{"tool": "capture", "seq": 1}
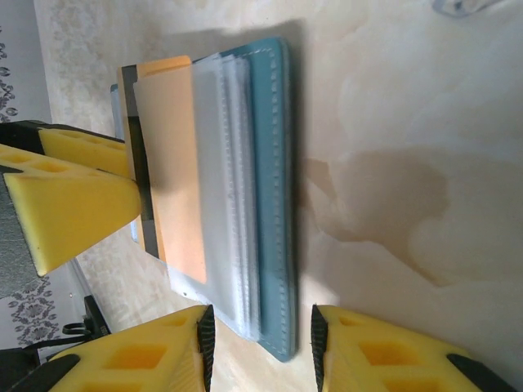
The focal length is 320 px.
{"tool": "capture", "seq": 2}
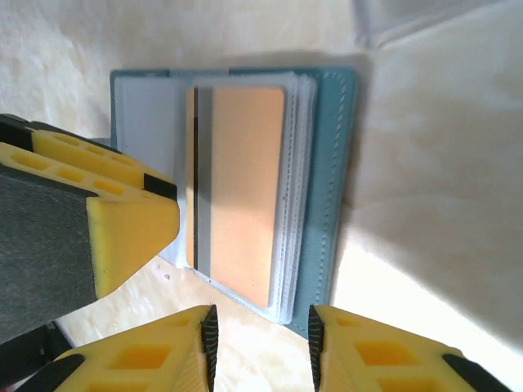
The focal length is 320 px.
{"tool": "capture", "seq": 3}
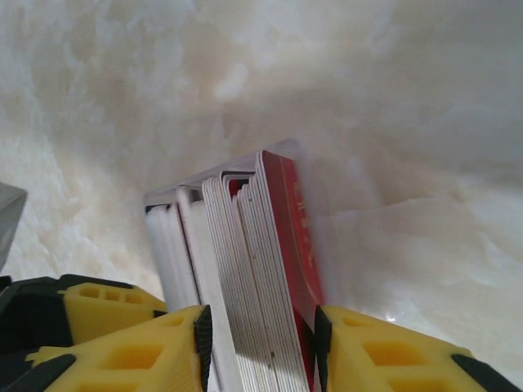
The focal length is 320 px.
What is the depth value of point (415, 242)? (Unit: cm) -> 14 cm
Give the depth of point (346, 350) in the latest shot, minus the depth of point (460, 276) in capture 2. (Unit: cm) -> -3 cm
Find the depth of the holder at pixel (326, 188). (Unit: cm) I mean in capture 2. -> 11 cm
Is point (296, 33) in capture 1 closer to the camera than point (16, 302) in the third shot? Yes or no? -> yes
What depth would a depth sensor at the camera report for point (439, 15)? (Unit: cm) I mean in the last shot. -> 12 cm
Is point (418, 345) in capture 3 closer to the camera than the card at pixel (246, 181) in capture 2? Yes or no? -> yes
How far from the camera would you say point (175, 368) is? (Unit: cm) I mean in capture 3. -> 6 cm
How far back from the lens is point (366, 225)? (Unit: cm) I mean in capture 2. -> 11 cm
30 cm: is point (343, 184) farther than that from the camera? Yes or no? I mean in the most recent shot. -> no
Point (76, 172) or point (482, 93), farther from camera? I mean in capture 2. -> point (76, 172)
